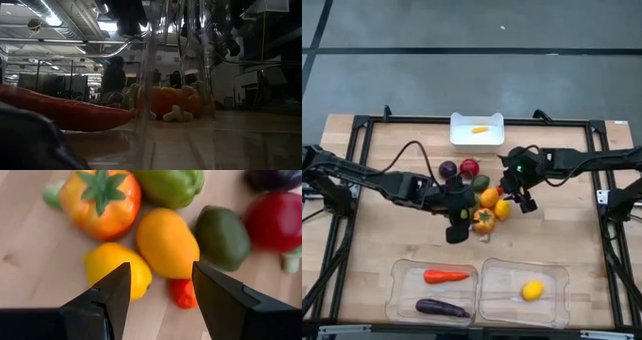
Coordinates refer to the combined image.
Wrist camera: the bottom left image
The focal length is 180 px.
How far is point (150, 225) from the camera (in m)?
0.173
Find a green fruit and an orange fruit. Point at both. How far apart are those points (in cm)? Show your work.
Green fruit: at (222, 237), depth ~ 18.2 cm
Orange fruit: at (166, 242), depth ~ 16.5 cm
Gap across the image ~ 6.0 cm
Depth gap = 18.2 - 16.5 = 1.7 cm
Distance = sqrt(gap across the image**2 + depth gap**2) = sqrt(6.0**2 + 1.7**2) = 6.2 cm
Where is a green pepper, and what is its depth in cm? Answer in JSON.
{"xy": [161, 172], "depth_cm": 16.7}
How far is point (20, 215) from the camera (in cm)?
20.8
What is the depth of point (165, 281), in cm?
21.0
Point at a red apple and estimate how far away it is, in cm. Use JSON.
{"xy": [280, 219], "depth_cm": 18.4}
